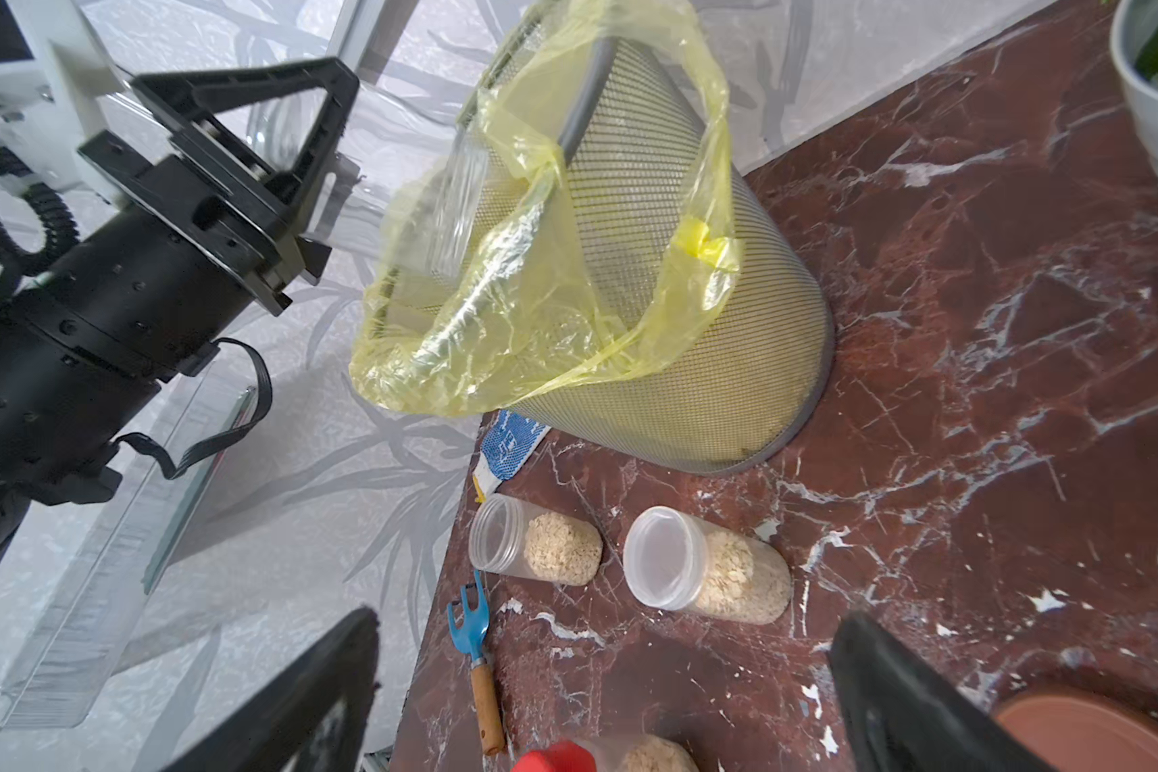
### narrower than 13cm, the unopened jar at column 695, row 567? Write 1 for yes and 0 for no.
1

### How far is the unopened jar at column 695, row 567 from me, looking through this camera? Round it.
26cm

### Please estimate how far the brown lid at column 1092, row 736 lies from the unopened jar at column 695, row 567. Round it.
19cm

